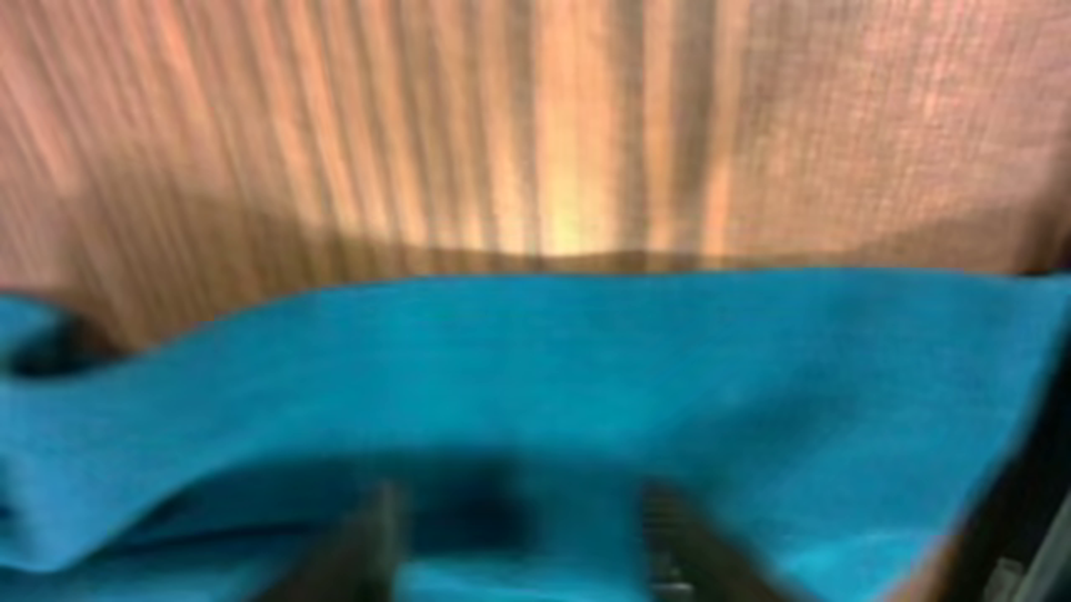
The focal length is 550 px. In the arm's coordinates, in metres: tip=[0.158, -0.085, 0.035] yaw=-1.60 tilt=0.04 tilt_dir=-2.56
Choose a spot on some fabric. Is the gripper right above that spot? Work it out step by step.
Fabric: at (820, 393)
Where the gripper would land: (526, 364)
Offset right in the picture: about 0.072 m
Offset up in the picture: about -0.006 m
Picture right, in the arm's axes = (cos(yaw), sin(yaw)) = (cos(-1.60), sin(-1.60)) = (-0.029, -1.000)
Picture up, in the arm's axes = (-sin(yaw), cos(yaw)) = (1.000, -0.029)
Move = offset right * picture right + offset up * picture up = 0.072 * (-0.029, -1.000) + (-0.006) * (1.000, -0.029) = (-0.008, -0.072) m
Target = tip + move = (0.158, -0.085) + (-0.008, -0.072) = (0.150, -0.157) m
Distance to move = sqrt((-0.008)^2 + (-0.072)^2) = 0.072 m
Lined up (within 0.02 m)? 0.072 >= 0.02, so no
